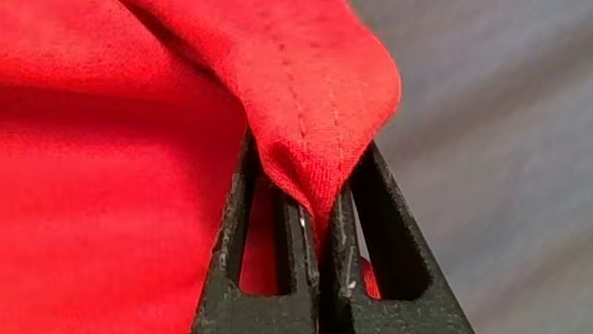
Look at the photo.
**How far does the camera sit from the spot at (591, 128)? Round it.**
19 cm.

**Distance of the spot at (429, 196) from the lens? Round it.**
19 cm.

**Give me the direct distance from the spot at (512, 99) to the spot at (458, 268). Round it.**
6 cm.

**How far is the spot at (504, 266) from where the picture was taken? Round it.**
20 cm.

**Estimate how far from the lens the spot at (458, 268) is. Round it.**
20 cm.

